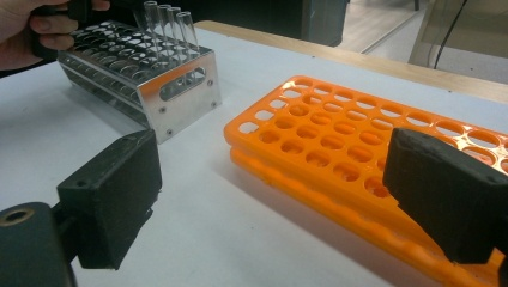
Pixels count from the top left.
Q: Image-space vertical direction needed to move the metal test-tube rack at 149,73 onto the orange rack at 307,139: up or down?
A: down
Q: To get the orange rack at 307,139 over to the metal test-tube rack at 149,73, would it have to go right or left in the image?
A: left
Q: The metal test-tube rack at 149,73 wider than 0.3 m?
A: Nope.
